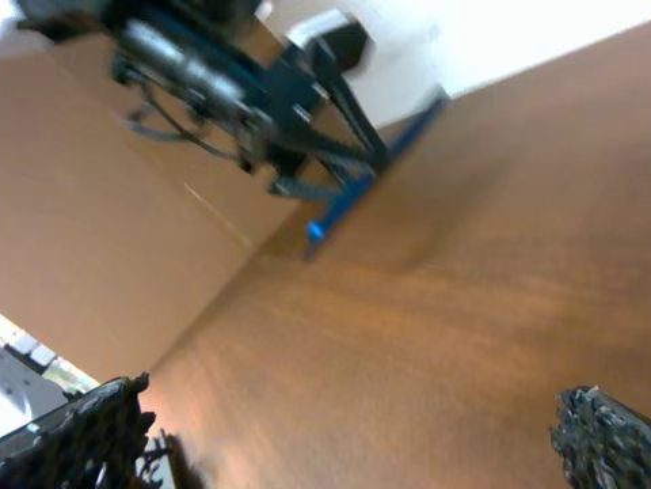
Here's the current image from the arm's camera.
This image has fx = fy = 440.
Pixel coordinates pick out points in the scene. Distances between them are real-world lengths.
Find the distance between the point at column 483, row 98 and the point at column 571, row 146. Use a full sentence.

The straight-line distance between the point at column 483, row 98 and the point at column 571, row 146 is 313 millimeters.

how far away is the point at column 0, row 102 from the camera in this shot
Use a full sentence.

The range from the camera to the point at column 0, row 102 is 835 millimeters.

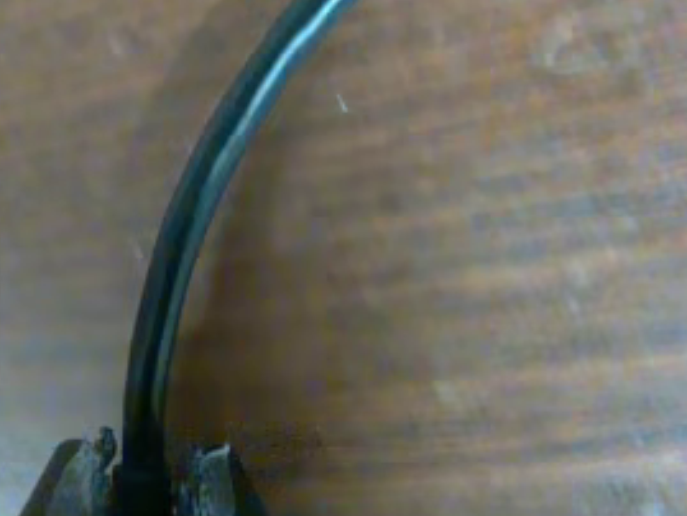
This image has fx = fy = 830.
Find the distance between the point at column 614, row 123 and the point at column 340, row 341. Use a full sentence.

The straight-line distance between the point at column 614, row 123 and the point at column 340, row 341 is 36 millimeters.

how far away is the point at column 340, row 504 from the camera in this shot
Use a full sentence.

The range from the camera to the point at column 340, row 504 is 102 millimeters.

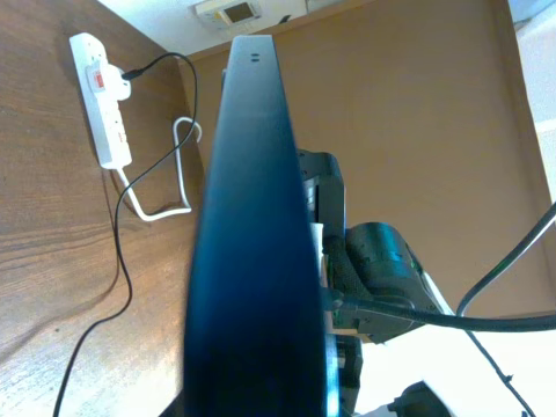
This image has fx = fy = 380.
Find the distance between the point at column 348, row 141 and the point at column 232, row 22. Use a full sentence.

The straight-line distance between the point at column 348, row 141 and the point at column 232, row 22 is 392 millimeters.

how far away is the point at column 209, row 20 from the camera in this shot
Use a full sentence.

The range from the camera to the point at column 209, row 20 is 812 millimeters.

